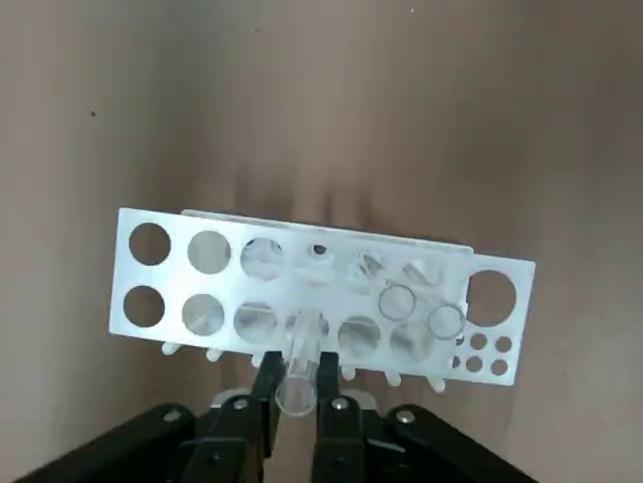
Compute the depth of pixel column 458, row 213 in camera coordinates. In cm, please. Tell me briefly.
Estimated at 29.6 cm.
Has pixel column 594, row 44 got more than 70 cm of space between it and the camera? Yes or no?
No
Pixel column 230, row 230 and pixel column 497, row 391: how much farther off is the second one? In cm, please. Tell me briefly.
The gap is 10.6 cm.
